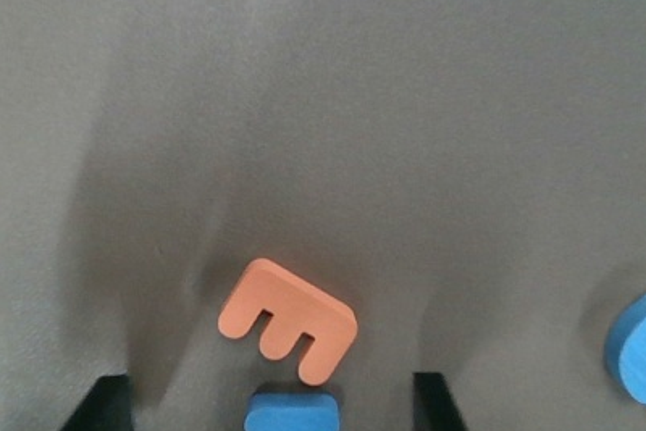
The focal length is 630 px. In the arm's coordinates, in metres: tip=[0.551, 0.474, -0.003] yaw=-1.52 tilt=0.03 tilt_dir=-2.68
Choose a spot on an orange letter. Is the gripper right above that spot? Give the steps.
Orange letter: pixel (288, 318)
Where the gripper would land: (271, 396)
Gap right in the image: about 0.005 m
Gap up in the image: about 0.025 m
Image right, in the arm's axes = (cos(yaw), sin(yaw)) = (cos(-1.52), sin(-1.52)) = (0.051, -0.999)
Image up, in the arm's axes = (-sin(yaw), cos(yaw)) = (0.999, 0.051)
Move = gap right * image right + gap up * image up = 0.005 * (0.051, -0.999) + 0.025 * (0.999, 0.051) = (0.025, -0.004) m
New position = tip + move = (0.551, 0.474) + (0.025, -0.004) = (0.576, 0.470) m
Length of the move = sqrt(0.025^2 + (-0.004)^2) = 0.025 m
Lined up (within 0.02 m)? 0.025 >= 0.02, so no
